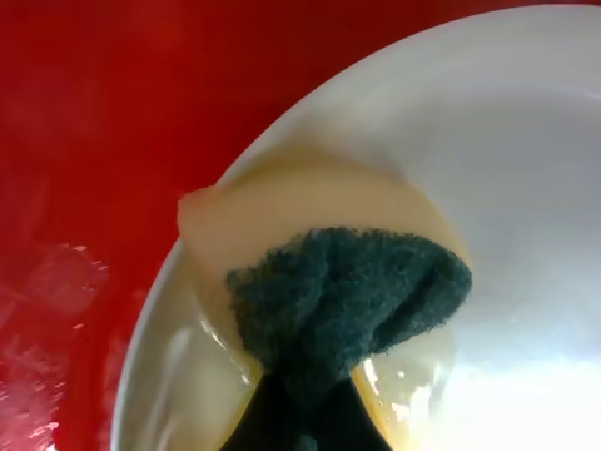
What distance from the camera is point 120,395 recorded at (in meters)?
0.09

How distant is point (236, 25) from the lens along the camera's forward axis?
8.5 centimetres

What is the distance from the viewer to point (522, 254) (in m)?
0.10

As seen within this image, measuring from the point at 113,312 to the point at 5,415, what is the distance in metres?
0.03

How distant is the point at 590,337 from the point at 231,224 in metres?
0.10

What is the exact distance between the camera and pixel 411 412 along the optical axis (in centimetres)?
10.5

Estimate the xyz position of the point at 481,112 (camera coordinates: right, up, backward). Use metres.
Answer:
(0.042, 0.026, -0.092)

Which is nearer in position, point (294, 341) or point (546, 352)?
point (294, 341)

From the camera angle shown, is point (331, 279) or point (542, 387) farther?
point (542, 387)

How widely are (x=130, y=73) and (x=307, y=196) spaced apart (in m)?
0.04

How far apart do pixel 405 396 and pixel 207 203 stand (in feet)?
0.23

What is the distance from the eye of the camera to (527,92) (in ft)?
0.30

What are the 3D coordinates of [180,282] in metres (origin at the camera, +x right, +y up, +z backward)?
(-0.026, -0.012, -0.088)

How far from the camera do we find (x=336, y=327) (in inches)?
3.41

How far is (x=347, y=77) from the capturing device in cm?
8.7

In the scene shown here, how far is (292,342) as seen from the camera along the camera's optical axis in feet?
0.28

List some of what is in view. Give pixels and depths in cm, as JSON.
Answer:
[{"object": "green-and-yellow sponge", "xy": [341, 295], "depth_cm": 8.8}]
